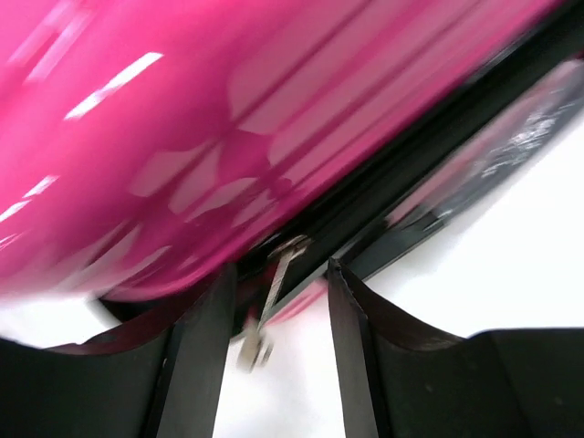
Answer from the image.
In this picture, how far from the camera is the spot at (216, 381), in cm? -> 10.4 centimetres
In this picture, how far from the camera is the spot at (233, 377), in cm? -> 26.3 centimetres
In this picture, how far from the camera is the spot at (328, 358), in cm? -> 24.5 centimetres
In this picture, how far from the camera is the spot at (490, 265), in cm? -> 23.2 centimetres
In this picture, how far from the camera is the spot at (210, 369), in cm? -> 9.6 centimetres
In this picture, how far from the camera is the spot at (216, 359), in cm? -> 10.3 centimetres
